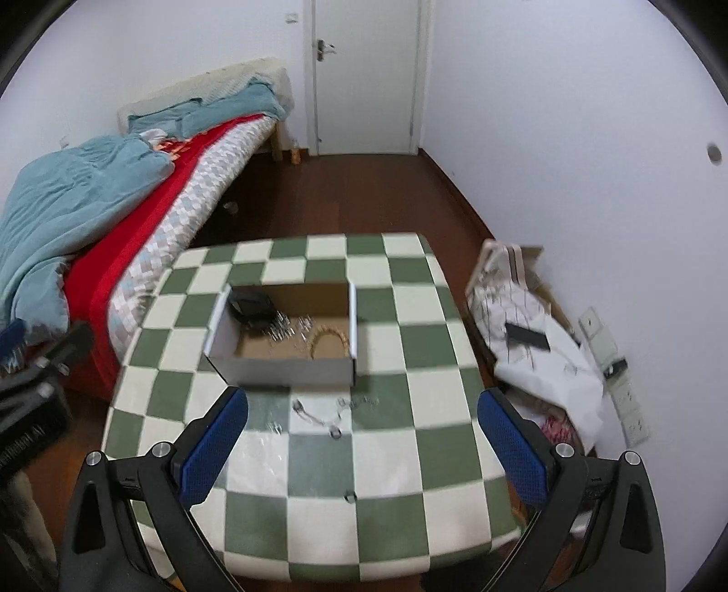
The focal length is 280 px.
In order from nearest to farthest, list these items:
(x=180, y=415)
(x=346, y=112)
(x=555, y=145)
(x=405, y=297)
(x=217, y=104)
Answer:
(x=180, y=415) < (x=405, y=297) < (x=555, y=145) < (x=217, y=104) < (x=346, y=112)

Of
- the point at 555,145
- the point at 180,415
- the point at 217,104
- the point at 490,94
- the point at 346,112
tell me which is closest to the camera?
the point at 180,415

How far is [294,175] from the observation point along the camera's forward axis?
1.790 metres

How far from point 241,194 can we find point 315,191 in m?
0.503

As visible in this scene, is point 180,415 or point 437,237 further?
point 437,237

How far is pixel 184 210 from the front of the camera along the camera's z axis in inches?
25.36

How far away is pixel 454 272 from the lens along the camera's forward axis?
3.788 ft

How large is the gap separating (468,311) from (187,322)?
2.534 feet

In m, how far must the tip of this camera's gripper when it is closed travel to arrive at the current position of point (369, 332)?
0.271

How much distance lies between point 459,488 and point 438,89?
2.146m

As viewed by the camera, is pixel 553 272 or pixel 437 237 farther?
pixel 437 237

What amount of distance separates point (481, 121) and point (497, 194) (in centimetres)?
41.2

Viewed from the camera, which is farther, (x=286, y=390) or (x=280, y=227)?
(x=280, y=227)

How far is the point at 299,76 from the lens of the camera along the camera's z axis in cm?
151.1

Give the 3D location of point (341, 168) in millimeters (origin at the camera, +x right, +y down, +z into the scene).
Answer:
(-146, -1030, 1870)

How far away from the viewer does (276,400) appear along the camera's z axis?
32.6cm

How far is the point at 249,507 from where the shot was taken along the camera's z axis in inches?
9.26

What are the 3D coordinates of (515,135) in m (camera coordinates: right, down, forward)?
(0.627, -0.711, 0.860)

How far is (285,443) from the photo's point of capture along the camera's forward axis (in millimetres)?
292

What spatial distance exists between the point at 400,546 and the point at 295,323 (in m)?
0.326

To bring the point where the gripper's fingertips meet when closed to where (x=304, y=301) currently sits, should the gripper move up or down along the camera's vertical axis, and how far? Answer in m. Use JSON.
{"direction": "up", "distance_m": 0.049}

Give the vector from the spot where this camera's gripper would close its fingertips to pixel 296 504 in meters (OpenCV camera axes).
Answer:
(-0.072, 0.173, 0.115)

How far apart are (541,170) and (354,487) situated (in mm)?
1081

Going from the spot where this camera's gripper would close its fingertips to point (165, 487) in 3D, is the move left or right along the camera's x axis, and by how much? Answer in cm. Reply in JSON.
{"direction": "left", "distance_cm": 5.1}

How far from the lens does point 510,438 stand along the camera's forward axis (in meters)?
0.078

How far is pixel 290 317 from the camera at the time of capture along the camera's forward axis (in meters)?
0.409

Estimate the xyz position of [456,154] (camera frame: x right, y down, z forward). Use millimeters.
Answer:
(577, -953, 1463)
